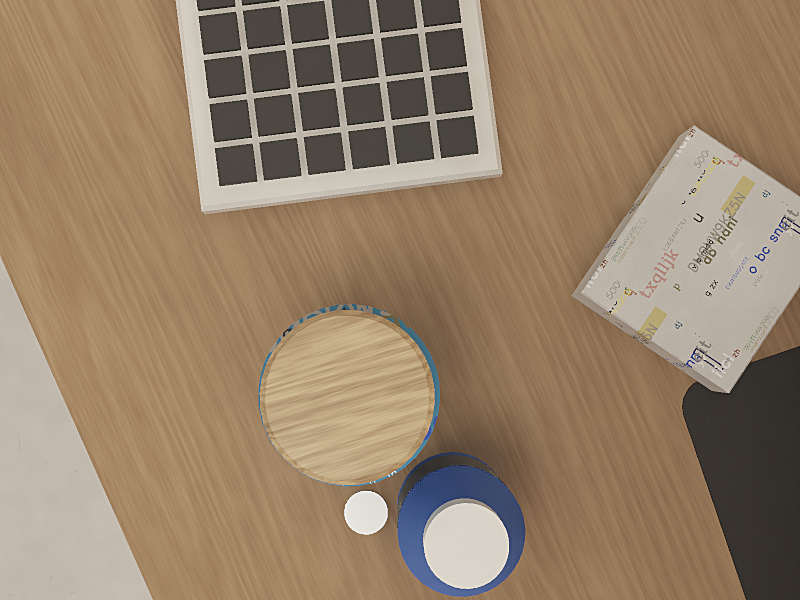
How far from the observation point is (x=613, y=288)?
48.9 centimetres

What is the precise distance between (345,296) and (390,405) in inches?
5.42

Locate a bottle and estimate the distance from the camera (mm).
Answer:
(458, 525), 417 mm

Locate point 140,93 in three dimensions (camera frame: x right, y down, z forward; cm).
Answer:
(-11.4, -9.1, 52.0)

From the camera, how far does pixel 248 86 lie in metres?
0.506

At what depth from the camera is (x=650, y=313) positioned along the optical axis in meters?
0.489

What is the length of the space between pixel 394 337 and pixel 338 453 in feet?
0.138

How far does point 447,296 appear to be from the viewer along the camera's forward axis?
1.698ft

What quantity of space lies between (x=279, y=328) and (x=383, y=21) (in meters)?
0.139

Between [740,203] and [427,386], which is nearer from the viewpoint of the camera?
[427,386]

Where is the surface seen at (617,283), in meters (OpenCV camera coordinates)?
(0.090, -0.007, 0.489)

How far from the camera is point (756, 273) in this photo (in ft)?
1.607

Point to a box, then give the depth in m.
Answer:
(701, 261), 0.490 m

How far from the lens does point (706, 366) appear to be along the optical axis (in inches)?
19.22

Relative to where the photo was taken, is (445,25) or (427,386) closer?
(427,386)

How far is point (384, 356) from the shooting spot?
1.269 feet

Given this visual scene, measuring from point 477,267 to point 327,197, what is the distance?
72 mm

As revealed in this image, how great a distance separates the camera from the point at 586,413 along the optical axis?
51.6 cm

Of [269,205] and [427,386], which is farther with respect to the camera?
[269,205]
